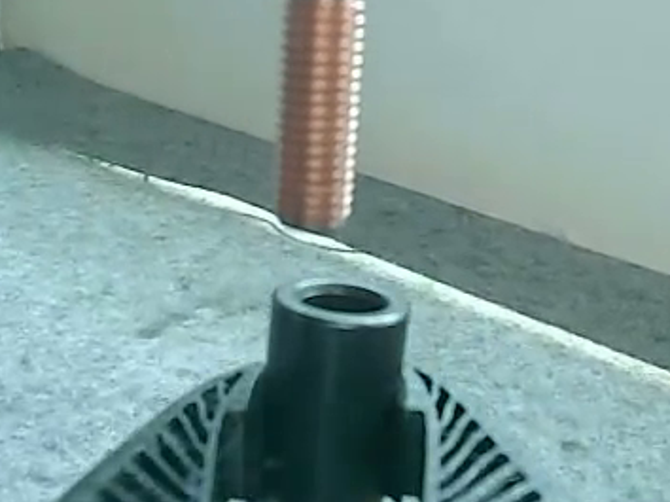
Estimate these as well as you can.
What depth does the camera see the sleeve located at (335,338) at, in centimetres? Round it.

Roughly 12 centimetres.

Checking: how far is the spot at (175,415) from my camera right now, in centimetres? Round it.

11 centimetres.

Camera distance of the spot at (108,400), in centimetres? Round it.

35 centimetres from the camera.

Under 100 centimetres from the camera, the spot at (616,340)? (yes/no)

yes

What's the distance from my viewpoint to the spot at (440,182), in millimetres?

The camera is 550 millimetres from the spot at (440,182).

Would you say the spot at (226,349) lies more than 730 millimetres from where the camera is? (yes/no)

no

